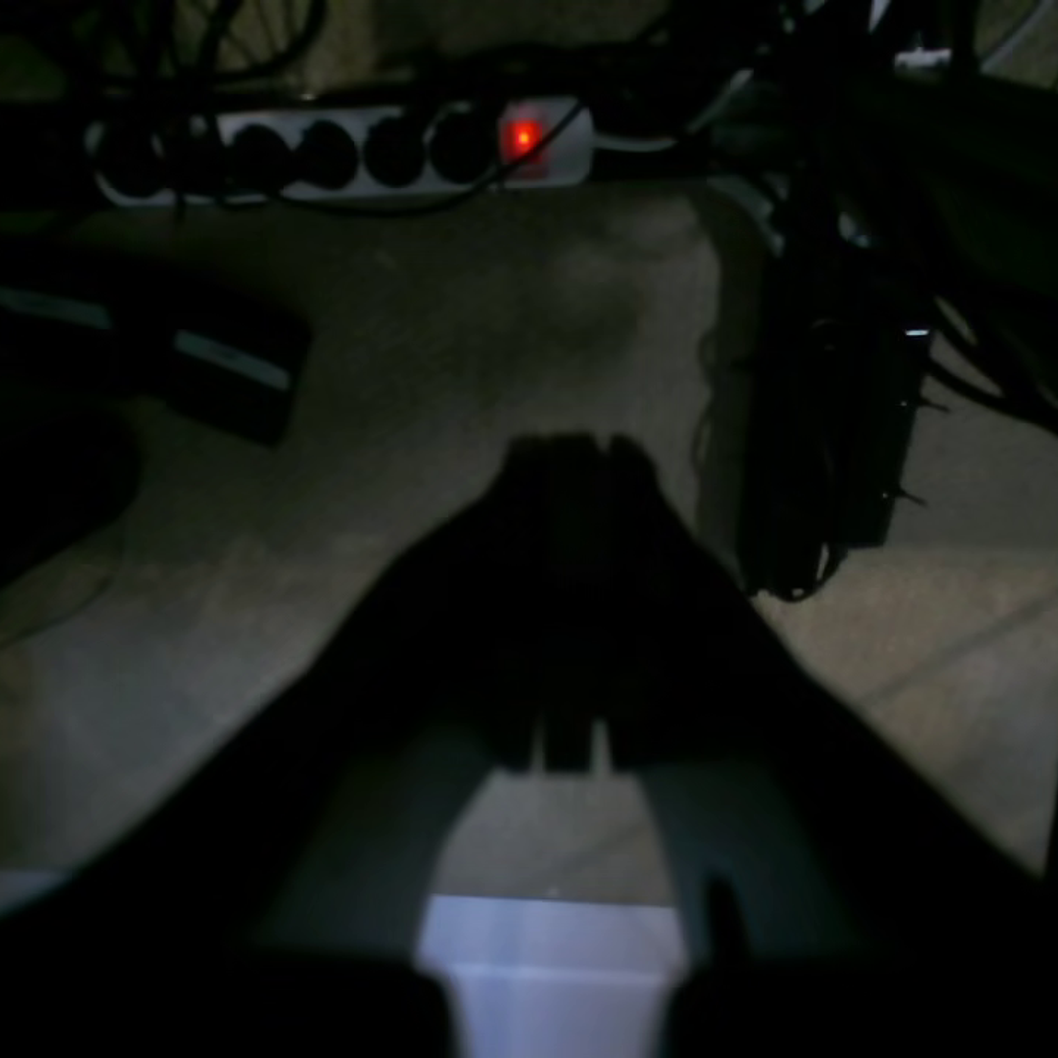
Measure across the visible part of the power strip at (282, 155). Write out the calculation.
Real size ≈ 29.9 cm
Edge pixels: (92, 165), (594, 141)
Apparent size = √((594 − 92)² + (165 − 141)²) = 503 px
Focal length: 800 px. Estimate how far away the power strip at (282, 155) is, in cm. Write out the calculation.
Depth = focal length × real size ÷ apparent size = 800 × 29.9 ÷ 503 = 47.6 cm
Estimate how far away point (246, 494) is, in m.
0.700
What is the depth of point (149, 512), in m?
0.716
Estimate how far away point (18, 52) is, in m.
0.480
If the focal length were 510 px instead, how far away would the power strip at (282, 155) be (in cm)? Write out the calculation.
Depth = focal length × real size ÷ apparent size = 510 × 29.9 ÷ 503 = 30.3 cm
